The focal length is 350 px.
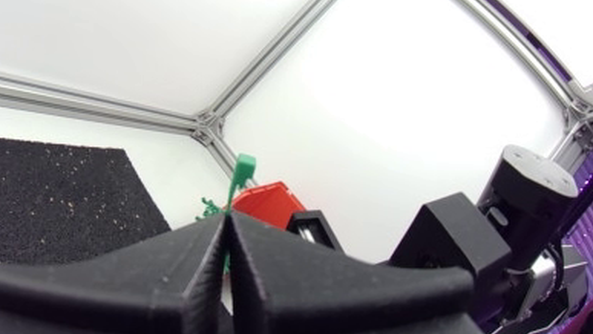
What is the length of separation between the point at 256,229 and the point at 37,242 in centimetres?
35.5

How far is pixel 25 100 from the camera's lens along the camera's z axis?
41.6 cm

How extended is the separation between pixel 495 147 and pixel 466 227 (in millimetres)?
742

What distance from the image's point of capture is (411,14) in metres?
0.792

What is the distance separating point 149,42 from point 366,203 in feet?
2.007

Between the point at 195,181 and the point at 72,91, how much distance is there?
0.327 meters

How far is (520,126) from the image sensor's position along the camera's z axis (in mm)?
723

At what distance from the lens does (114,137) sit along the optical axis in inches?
23.36

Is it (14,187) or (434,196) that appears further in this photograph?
(434,196)

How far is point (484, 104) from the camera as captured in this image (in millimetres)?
750

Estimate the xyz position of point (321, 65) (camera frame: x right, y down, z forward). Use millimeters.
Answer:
(68, -258, 865)

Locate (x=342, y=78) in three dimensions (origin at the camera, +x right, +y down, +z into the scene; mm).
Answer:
(120, -217, 850)

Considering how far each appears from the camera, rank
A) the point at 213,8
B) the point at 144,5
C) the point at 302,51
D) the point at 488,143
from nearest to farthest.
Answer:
the point at 144,5
the point at 213,8
the point at 488,143
the point at 302,51

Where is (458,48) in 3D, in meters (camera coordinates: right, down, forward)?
(0.417, -0.275, 0.763)

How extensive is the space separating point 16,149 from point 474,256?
497 millimetres

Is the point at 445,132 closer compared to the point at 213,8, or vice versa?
the point at 213,8

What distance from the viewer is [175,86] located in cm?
74.0

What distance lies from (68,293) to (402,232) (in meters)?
0.848

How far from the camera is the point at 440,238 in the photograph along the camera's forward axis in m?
0.136

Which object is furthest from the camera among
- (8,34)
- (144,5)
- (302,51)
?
(302,51)

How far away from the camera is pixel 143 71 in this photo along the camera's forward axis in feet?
2.054

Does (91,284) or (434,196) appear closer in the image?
(91,284)

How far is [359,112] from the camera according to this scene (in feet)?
2.762
